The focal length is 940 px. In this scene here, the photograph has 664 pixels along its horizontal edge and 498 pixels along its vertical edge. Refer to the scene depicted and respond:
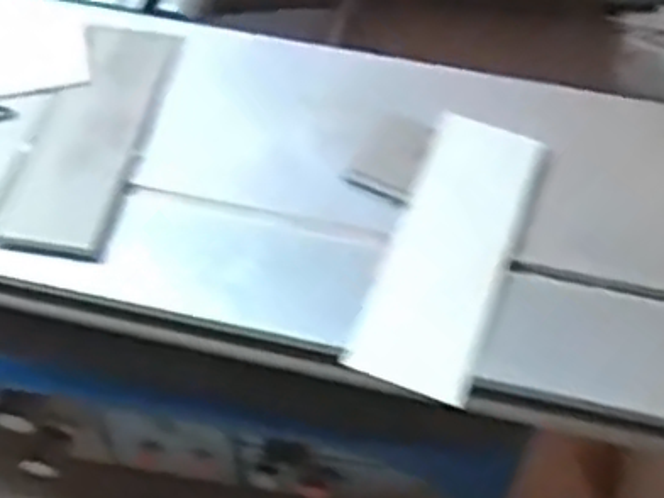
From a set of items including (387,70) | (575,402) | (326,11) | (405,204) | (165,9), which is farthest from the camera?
(326,11)

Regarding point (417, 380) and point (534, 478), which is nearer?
point (417, 380)

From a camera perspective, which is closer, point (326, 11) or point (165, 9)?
point (165, 9)

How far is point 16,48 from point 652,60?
174.7 centimetres

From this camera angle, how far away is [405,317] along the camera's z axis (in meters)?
0.794

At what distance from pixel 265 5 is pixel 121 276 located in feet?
4.989

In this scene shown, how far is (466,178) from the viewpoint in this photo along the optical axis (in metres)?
0.885

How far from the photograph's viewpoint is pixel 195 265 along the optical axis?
827mm

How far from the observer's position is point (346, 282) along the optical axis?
2.683 ft

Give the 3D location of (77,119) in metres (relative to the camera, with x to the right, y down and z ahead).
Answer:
(-0.253, -0.129, 0.930)

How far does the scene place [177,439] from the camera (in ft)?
3.450

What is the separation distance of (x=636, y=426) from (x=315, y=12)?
5.305 feet

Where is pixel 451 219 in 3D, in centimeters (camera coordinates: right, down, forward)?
(10.8, -2.7, 85.8)

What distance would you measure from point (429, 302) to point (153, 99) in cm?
35.5

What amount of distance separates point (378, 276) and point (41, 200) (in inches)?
12.58

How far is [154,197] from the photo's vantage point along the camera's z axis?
86.7cm

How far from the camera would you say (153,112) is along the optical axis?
0.931 metres

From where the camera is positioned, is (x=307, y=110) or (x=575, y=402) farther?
(x=307, y=110)

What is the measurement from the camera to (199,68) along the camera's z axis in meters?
0.969

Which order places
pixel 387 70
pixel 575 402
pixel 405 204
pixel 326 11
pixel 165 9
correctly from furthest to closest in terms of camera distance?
pixel 326 11, pixel 165 9, pixel 387 70, pixel 405 204, pixel 575 402

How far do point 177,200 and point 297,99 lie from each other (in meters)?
0.170

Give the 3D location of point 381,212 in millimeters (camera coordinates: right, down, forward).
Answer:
(46, -33, 863)

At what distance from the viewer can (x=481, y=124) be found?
0.919 metres
